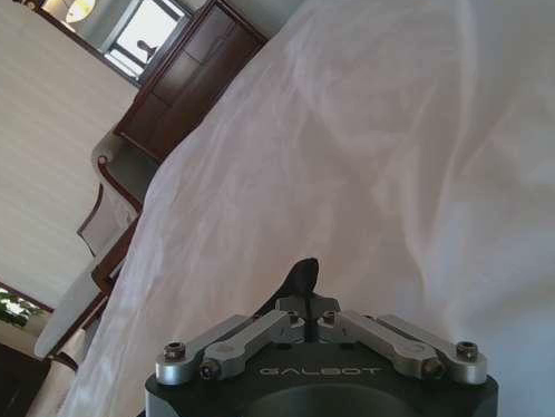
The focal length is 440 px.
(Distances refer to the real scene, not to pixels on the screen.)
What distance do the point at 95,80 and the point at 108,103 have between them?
0.182m

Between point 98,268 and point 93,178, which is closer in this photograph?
point 98,268

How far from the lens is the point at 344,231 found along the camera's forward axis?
37.2 cm

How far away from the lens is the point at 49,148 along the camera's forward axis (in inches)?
136.75

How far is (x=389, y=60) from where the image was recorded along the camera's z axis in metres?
0.491

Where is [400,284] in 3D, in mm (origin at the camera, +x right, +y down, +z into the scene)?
(79, 49, 279)

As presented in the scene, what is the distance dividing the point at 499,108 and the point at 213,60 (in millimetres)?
2718

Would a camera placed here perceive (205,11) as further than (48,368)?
No

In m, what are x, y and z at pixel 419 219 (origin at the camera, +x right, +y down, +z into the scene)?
(0.098, 0.007, 0.299)

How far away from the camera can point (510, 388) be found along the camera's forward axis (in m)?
0.187

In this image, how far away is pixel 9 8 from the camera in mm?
2990

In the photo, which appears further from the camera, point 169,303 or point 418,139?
point 169,303

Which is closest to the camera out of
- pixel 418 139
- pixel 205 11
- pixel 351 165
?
pixel 418 139

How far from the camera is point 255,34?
9.010ft

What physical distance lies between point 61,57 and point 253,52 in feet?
4.792

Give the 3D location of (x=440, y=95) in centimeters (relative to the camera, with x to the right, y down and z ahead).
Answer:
(13.9, -9.7, 36.9)

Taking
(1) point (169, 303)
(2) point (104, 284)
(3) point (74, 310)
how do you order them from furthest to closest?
(3) point (74, 310) > (2) point (104, 284) > (1) point (169, 303)

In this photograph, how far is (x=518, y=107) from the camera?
0.905ft

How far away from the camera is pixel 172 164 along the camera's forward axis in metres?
1.380

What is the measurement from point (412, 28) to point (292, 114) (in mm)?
215

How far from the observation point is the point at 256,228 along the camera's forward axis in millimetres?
510

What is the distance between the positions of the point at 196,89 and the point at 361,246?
8.948 feet

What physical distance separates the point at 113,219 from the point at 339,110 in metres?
3.431
